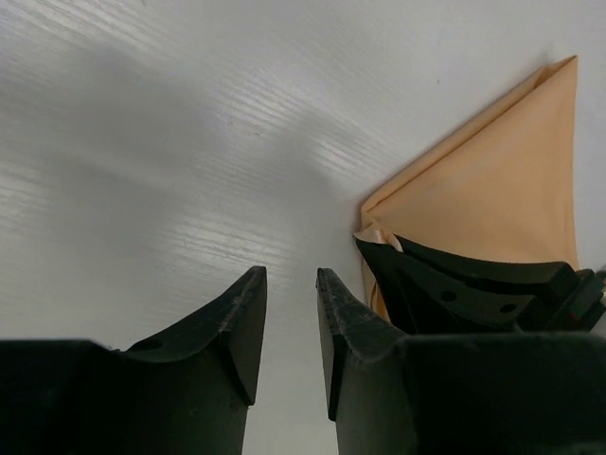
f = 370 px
Depth estimate for the surface at 350,163, please. (Unit: cm) Tell me briefly.
Answer:
I'd estimate 23.9 cm.
How much distance separates the camera from the surface at 418,291? (Unit: cm) Tell me briefly.
Answer:
Depth: 21.0 cm.
How far does the surface at 270,78 lie from the point of view of this shot? (Unit: cm) Tell me briefly.
Answer:
The depth is 19.6 cm.
Depth order question: does the surface at 559,181 come after the surface at 394,112 going away from the camera?
Answer:
Yes
What's the z-distance of the surface at 430,364 from the camera? (Unit: cm) Tell me briefly.
Answer:
Close to 3.2 cm.
How far does the camera sit from the surface at 262,29? (Unit: cm) Tell me briefly.
Answer:
I'd estimate 18.5 cm.
Let me check the distance from the surface at 430,364 to the surface at 270,78. (Unit: cm) Tell me briefly.
Answer:
roughly 19.1 cm
